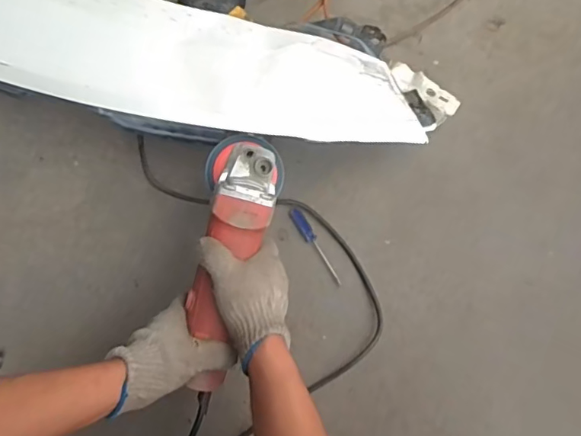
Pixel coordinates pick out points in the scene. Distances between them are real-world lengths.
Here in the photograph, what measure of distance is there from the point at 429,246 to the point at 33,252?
55.7 centimetres

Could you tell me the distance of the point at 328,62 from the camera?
2.110ft

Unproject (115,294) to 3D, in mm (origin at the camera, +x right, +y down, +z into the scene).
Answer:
(-239, 104, 677)

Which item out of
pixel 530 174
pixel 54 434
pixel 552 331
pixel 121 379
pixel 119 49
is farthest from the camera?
pixel 530 174

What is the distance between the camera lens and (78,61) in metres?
0.60

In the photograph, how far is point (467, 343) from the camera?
2.285ft

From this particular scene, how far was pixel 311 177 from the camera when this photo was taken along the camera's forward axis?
2.465ft

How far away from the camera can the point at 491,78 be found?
82.6 cm

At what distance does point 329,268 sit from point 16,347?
43.0cm

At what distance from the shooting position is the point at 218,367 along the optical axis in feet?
1.65

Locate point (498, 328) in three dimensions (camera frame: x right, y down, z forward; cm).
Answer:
(27.3, 14.7, 70.7)

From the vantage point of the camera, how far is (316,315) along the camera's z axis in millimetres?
689

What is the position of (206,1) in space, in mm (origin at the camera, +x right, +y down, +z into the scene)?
(-131, -331, 775)

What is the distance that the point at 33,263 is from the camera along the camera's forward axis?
685 millimetres

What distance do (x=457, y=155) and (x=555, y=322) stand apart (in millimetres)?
262

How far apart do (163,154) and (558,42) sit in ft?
2.13

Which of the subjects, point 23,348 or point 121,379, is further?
point 23,348

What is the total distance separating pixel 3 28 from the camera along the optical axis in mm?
597

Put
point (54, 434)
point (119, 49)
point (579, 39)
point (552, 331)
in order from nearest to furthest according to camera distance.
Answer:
point (54, 434) < point (119, 49) < point (552, 331) < point (579, 39)

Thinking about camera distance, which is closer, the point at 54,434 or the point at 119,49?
the point at 54,434

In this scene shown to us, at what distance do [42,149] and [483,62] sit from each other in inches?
27.21

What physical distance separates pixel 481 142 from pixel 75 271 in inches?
24.35

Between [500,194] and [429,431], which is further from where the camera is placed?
[500,194]
